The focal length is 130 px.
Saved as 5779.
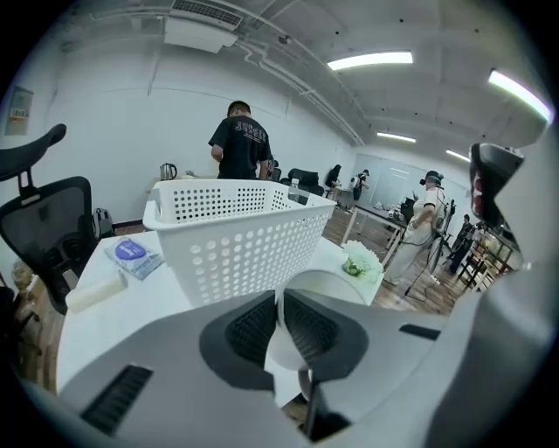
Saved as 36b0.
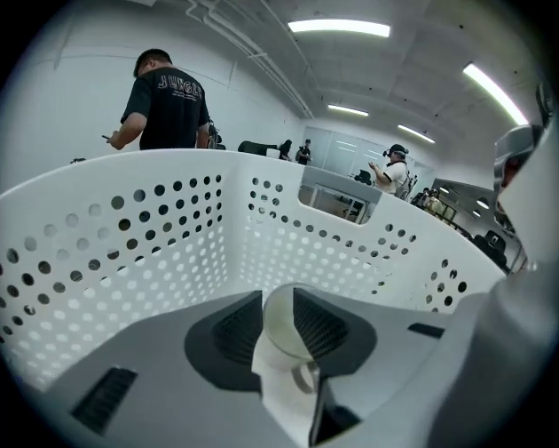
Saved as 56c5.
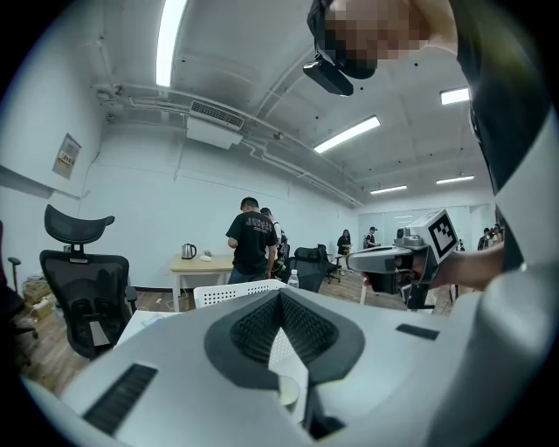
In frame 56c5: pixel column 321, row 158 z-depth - 145.8 inches
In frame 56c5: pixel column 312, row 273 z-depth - 57.0 inches
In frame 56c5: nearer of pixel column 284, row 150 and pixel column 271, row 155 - pixel column 271, row 155
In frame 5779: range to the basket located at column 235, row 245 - 5.8 inches
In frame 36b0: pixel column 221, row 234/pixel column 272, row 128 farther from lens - pixel column 272, row 128
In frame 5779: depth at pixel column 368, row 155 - 177.4 inches
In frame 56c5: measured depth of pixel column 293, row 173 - 124.9 inches
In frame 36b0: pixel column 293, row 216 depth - 5.9 inches
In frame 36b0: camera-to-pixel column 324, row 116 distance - 172.4 inches
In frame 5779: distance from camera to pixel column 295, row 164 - 129.7 inches
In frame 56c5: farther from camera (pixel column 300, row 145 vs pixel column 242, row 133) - pixel column 300, row 145
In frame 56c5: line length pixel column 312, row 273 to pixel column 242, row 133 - 104.4 inches
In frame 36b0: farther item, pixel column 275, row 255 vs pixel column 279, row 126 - pixel column 279, row 126
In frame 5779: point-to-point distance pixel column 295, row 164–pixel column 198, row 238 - 141.9 inches
